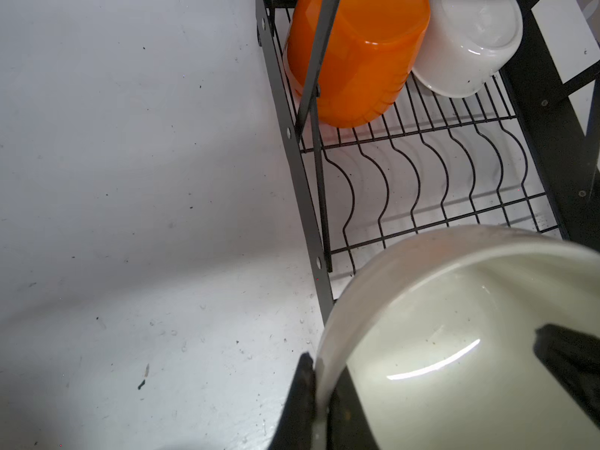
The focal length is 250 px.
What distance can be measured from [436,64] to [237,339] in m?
0.303

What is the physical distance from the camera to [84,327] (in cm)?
20.8

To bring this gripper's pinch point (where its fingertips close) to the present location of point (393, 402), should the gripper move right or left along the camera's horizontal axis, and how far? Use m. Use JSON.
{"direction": "right", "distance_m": 0.038}

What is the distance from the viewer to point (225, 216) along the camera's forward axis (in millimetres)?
235

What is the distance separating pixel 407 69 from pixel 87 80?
0.286 meters

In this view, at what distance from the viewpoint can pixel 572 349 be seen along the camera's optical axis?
68 millimetres

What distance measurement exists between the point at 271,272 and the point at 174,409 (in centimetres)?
11.9

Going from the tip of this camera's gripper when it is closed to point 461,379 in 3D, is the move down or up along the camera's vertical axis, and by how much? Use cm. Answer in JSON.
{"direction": "down", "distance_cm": 2.3}

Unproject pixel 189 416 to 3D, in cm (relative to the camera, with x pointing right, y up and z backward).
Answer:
(-8.4, -13.7, -20.5)

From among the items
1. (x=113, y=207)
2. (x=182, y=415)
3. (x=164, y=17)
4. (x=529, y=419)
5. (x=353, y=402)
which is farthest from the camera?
(x=164, y=17)

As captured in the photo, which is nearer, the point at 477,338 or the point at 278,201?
the point at 477,338

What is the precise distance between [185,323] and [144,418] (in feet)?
0.215

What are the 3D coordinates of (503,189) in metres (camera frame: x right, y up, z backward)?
(0.230, 0.037, -0.266)

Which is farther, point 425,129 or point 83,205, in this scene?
point 425,129

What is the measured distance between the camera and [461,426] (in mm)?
115

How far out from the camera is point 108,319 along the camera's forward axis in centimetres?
21.1

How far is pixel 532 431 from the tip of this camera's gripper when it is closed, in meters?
0.101

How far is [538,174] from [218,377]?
37.9cm

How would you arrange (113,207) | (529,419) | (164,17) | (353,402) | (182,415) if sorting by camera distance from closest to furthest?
(353,402)
(529,419)
(182,415)
(113,207)
(164,17)

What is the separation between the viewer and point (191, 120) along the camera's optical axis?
247 mm

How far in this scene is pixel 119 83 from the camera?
0.803ft

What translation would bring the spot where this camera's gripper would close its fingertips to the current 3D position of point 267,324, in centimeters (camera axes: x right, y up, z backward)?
(-3.4, -3.1, -12.8)

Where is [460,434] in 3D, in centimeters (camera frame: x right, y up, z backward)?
(7.5, -9.1, -11.4)

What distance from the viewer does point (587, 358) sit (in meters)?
0.065

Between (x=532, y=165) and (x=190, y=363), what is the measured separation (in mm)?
395

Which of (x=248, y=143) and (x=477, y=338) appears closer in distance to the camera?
(x=477, y=338)

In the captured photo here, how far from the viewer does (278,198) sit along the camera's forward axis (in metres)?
0.244
